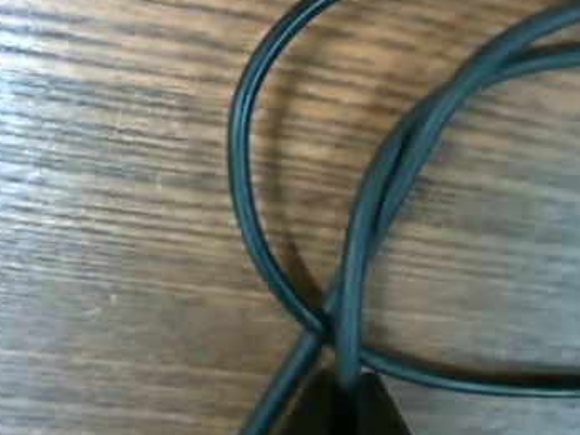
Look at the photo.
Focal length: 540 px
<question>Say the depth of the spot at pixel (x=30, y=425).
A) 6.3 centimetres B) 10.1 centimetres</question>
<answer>B) 10.1 centimetres</answer>
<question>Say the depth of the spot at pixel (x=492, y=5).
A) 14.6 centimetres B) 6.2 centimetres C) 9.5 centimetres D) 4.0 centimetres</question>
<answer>C) 9.5 centimetres</answer>
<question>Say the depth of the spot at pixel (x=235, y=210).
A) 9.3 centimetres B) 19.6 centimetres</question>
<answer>A) 9.3 centimetres</answer>
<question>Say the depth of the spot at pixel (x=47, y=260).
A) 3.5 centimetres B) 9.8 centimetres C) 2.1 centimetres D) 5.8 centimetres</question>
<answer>B) 9.8 centimetres</answer>
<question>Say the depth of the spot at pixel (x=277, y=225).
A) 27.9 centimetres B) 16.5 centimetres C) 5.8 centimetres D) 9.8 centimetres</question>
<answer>D) 9.8 centimetres</answer>
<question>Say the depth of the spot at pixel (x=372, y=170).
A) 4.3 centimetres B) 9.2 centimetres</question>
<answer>B) 9.2 centimetres</answer>
